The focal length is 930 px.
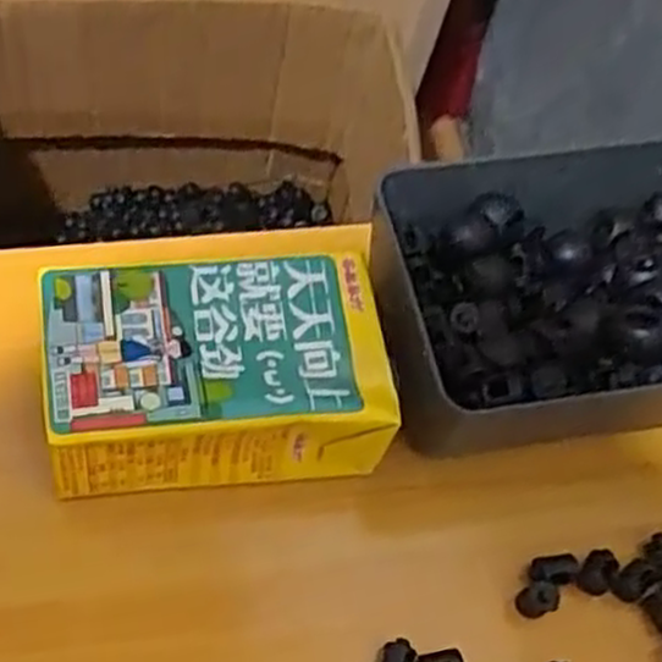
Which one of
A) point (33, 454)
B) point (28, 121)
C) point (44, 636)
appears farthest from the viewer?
point (28, 121)

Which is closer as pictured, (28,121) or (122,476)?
(122,476)

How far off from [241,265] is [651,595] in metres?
0.17

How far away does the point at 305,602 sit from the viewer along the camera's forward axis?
291 mm

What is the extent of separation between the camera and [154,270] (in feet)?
0.95

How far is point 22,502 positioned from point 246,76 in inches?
23.70

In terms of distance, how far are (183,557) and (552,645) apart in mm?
121

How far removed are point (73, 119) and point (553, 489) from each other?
0.62 metres

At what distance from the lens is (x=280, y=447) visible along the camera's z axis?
0.29 metres

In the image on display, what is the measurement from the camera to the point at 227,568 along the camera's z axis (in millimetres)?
290

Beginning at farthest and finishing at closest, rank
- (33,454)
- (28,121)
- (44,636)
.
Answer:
(28,121) → (33,454) → (44,636)

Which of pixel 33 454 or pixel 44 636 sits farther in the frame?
pixel 33 454

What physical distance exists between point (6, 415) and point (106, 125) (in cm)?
58.6

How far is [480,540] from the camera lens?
12.29 inches

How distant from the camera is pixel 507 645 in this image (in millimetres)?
297

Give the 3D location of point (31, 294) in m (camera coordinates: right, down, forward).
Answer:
(-0.106, -0.013, 0.319)

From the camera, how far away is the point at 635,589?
12.06 inches

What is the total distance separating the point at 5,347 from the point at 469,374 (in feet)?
0.51

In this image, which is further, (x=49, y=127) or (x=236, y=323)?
(x=49, y=127)

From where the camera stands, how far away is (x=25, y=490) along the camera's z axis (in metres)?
0.28

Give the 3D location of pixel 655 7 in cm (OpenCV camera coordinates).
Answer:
(24.0, -24.0, 79.5)

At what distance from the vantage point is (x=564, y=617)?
30.5 cm

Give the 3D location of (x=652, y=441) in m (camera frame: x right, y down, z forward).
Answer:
(0.110, 0.040, 0.342)
